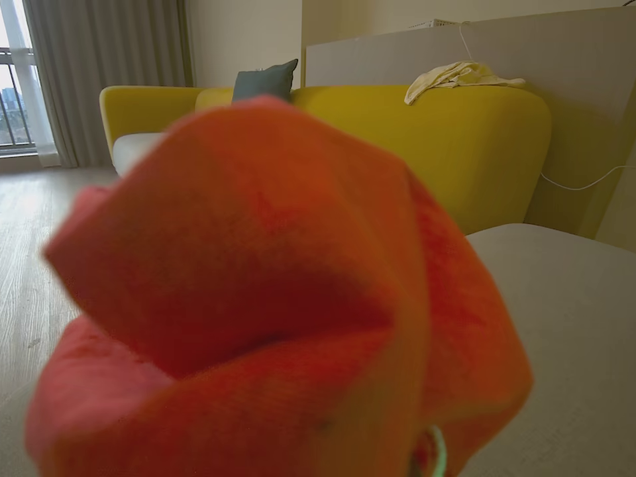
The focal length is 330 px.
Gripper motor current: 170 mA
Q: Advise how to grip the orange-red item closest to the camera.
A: Pinch a raised fold gently.
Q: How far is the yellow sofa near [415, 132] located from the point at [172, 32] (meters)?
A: ~2.95 m
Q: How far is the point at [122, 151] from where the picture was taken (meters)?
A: ~1.87 m
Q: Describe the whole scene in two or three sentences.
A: A bunched-up orange-red cloth fills much of the foreground, close to the camera. Behind it is a yellow sofa with a dark grey-green cushion and a pale yellow cloth draped over its back. Grey curtains hang beside a window on the left, above a light-coloured floor.
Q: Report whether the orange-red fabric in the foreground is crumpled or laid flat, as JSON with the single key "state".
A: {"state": "crumpled"}
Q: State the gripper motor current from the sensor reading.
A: 170 mA
